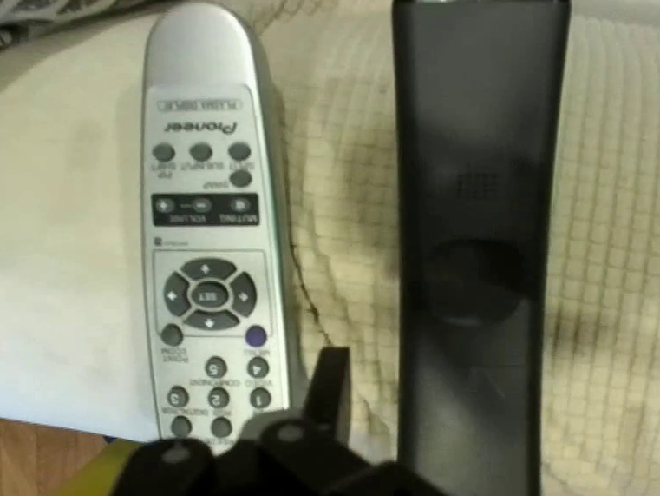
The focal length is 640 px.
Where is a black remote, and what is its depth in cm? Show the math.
Location: (477, 208)
Endpoints: (400, 251), (546, 251)
Span in pixels = 546 - 400 = 146 px
Physical span ≈ 4.5 cm
Distance = focal length × physical span / span in pixels = 640 × 4.5 / 146 = 19.7 cm
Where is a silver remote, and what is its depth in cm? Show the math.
Location: (212, 242)
Endpoints: (142, 231), (283, 221)
Span in pixels = √((283 - 142)² + (231 - 221)²) = 141 px
Physical span ≈ 4.6 cm
Distance = focal length × physical span / span in pixels = 640 × 4.6 / 141 = 20.9 cm
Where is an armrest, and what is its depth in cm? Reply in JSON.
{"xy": [22, 312], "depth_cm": 24.0}
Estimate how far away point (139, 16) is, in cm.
26.1
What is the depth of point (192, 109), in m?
0.20
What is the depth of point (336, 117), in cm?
22.5
